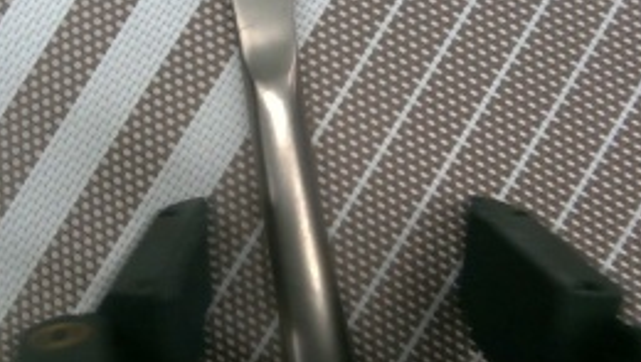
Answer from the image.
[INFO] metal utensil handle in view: Yes
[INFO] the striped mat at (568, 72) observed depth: 11.5 cm
